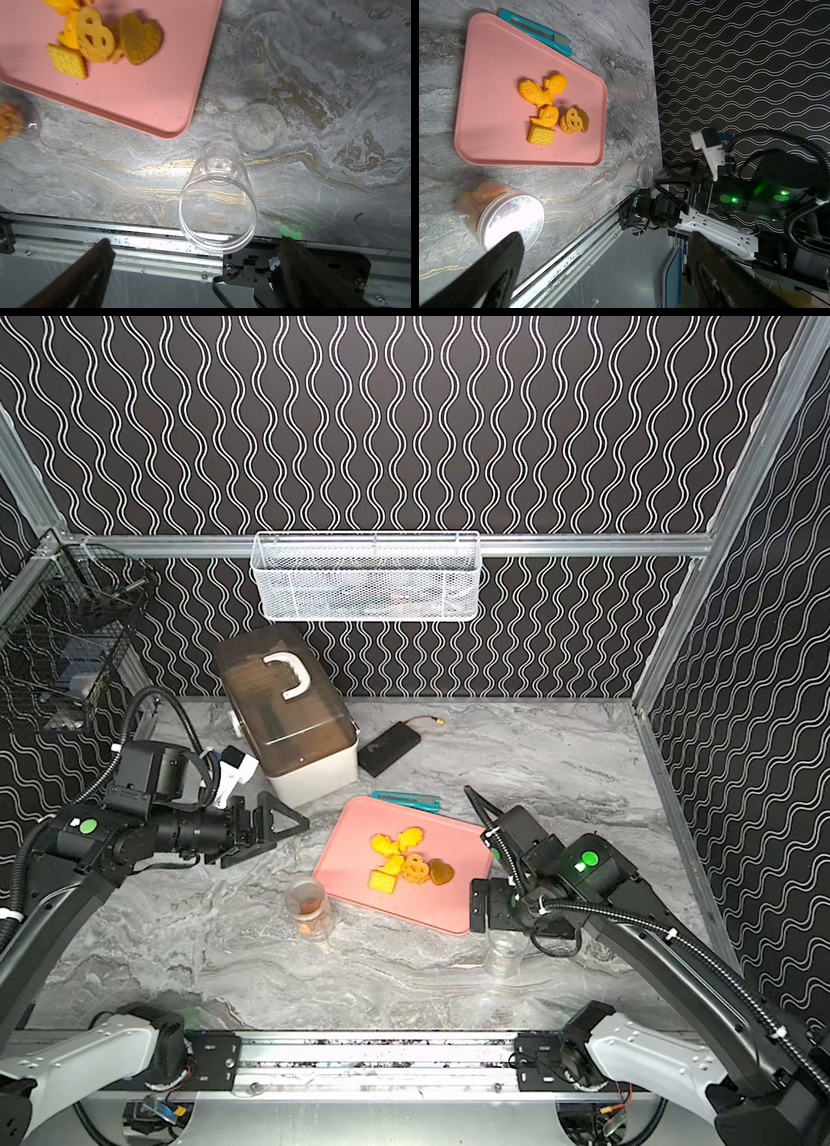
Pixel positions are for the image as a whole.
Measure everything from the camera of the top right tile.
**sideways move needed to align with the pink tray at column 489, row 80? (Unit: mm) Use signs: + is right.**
-183

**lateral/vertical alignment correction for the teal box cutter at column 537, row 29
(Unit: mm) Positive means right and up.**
[-129, 124]

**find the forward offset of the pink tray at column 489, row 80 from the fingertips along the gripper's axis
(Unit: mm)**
223

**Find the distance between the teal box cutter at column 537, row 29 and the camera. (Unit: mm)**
322

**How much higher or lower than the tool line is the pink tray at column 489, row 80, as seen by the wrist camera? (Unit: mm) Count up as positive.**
52

